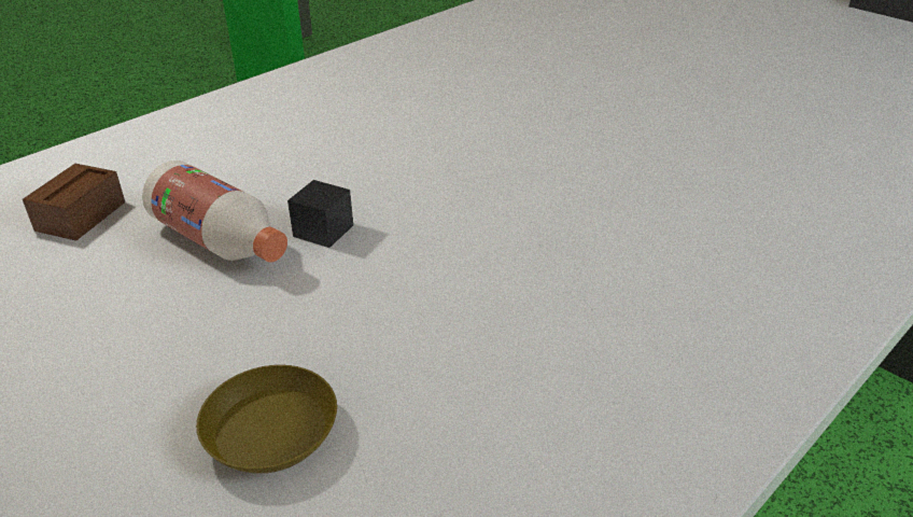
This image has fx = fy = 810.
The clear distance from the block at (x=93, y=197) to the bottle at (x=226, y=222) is 6.0cm.
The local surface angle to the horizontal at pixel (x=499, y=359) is 0 degrees.
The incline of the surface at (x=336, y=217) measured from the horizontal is 90 degrees.
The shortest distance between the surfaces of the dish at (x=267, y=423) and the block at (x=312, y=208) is 18.3cm.
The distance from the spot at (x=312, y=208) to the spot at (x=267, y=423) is 23.9cm.
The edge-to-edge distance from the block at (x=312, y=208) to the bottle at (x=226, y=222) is 2.0cm.
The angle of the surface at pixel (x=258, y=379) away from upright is 30 degrees.
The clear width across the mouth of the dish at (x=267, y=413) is 9.9cm.
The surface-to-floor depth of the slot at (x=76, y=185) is 0.4cm.
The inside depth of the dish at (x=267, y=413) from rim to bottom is 1.6cm.
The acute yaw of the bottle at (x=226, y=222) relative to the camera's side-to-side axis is 39 degrees.
